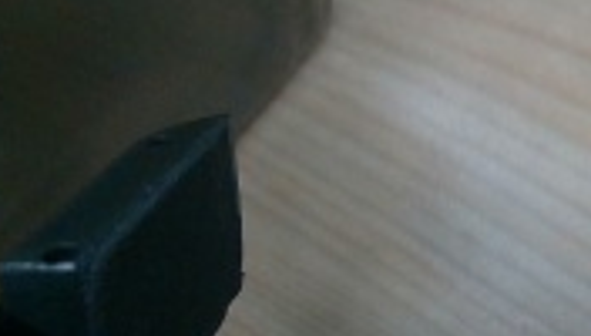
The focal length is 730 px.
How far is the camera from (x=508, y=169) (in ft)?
0.52

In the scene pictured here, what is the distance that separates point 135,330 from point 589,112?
0.13 meters

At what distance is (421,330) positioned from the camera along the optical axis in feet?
0.47

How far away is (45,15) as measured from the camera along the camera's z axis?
4.59 inches

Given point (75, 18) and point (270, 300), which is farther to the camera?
point (270, 300)

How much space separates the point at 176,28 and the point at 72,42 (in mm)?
23

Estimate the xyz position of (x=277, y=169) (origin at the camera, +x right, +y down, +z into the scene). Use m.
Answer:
(-0.003, 0.000, 0.169)

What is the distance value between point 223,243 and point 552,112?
104mm

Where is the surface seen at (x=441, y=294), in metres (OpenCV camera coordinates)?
(0.029, 0.025, 0.145)

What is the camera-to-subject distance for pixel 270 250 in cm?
15.8

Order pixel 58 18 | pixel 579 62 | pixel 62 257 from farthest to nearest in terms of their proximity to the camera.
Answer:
pixel 579 62
pixel 58 18
pixel 62 257

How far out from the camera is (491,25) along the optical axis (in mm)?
184

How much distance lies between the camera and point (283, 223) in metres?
0.16

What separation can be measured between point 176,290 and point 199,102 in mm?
84

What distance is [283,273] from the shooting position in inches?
6.06

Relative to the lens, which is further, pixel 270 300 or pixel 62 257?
pixel 270 300

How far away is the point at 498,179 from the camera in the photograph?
0.16m

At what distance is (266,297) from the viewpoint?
152 mm

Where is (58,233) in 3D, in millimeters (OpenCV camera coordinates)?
(-20, 6, 71)

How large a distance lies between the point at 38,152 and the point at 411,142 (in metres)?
0.08

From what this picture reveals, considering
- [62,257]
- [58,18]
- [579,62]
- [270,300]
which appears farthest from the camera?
[579,62]

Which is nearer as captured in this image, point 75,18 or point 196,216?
point 196,216

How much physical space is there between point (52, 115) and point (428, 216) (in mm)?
75
